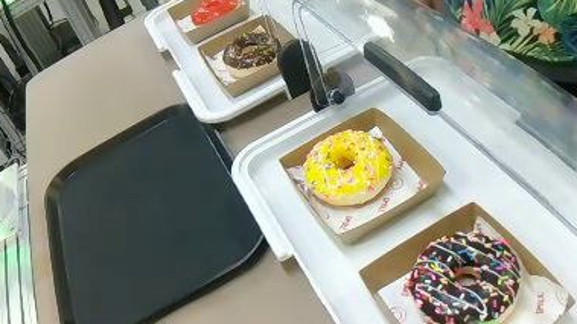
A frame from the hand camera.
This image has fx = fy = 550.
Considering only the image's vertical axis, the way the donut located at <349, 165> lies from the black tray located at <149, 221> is up.
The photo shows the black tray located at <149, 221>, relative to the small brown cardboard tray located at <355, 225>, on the left.
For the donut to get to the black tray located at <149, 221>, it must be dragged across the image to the left.
